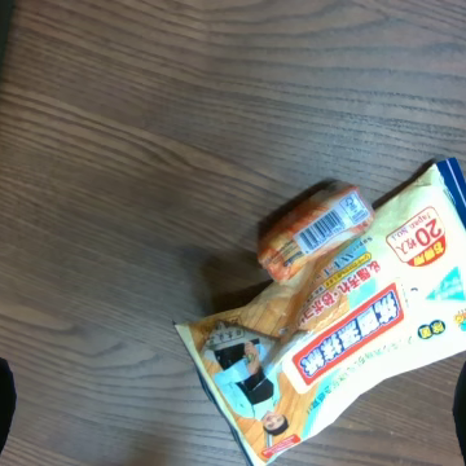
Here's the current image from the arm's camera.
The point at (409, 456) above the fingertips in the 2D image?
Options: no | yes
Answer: no
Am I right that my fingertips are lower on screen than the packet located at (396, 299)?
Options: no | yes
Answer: yes
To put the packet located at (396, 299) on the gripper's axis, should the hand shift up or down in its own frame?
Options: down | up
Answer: down
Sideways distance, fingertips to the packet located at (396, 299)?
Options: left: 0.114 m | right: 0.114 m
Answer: right: 0.114 m
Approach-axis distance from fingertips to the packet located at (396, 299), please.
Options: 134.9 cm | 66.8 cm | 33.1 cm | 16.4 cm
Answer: 16.4 cm
